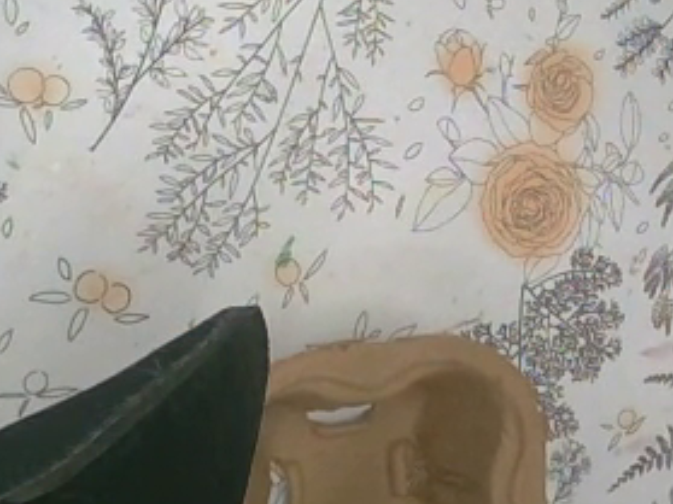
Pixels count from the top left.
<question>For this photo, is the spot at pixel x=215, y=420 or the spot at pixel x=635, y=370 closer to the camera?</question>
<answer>The spot at pixel x=215, y=420</answer>
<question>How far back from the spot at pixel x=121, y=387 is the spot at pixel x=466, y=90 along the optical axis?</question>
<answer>205 mm</answer>
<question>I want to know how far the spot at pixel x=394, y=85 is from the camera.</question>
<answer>312 mm</answer>
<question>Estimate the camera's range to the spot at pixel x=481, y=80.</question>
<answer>319 mm</answer>
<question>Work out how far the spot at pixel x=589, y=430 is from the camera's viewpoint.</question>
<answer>341 mm</answer>
